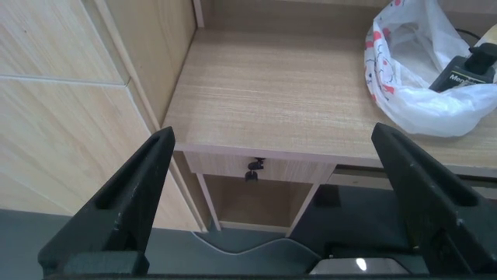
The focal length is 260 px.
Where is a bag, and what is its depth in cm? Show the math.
Position in the image: (419, 70)
Edges: (377, 14), (467, 132)
Size in the image = sqrt((467 - 377)^2 + (132 - 14)^2) = 148 px
Physical size: about 27.6 cm
Depth = focal length * physical size / size in the image = 260 * 27.6 / 148 = 48.5 cm
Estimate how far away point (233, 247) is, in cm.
98.8
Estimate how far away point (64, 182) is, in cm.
65.7
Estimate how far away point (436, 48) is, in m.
0.521
